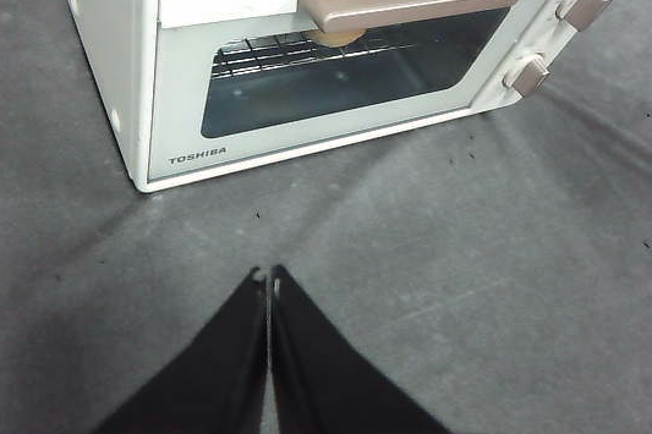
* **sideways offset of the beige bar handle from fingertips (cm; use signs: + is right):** 6.4
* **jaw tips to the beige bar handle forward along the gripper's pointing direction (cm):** 18.9
